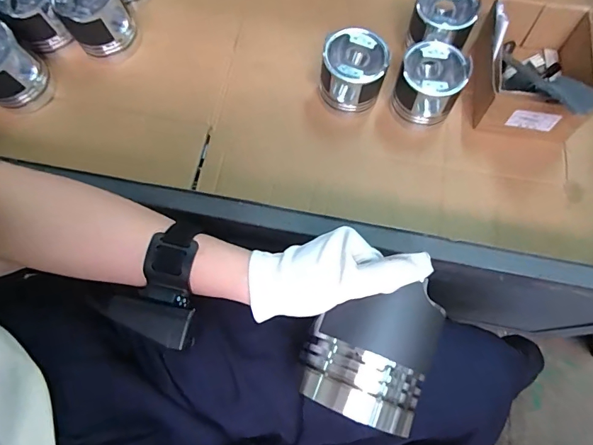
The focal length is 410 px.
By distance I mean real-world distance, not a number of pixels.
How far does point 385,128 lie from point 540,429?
79.4 centimetres

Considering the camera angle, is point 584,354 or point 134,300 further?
point 584,354

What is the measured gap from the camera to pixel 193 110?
2.263ft

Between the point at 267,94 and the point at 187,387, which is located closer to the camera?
the point at 187,387

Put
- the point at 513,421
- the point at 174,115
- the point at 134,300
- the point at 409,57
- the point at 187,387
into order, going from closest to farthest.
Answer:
the point at 134,300 → the point at 187,387 → the point at 409,57 → the point at 174,115 → the point at 513,421

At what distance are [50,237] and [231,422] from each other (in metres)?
0.226

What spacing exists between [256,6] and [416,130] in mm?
376

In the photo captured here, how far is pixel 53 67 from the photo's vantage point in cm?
71.4

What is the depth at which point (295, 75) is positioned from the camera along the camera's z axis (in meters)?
0.705

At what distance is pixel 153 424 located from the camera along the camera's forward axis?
0.362 metres

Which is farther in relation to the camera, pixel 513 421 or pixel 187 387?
pixel 513 421

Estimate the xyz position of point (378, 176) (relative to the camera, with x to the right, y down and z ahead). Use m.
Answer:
(0.133, -0.073, 0.656)

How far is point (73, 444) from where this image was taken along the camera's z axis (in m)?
0.318

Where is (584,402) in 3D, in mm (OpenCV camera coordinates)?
(670, 420, 928)

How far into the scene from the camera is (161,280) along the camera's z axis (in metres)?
0.324

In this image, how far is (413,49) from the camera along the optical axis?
61.0cm

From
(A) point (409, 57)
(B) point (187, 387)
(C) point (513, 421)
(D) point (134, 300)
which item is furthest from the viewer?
(C) point (513, 421)

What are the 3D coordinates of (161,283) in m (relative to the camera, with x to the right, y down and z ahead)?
(-0.106, 0.048, 0.328)

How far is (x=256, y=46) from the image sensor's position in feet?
2.424

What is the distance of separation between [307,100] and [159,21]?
0.311 meters

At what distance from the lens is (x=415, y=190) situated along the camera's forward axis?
646mm

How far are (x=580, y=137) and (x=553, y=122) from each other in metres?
0.079

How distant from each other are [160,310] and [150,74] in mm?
524
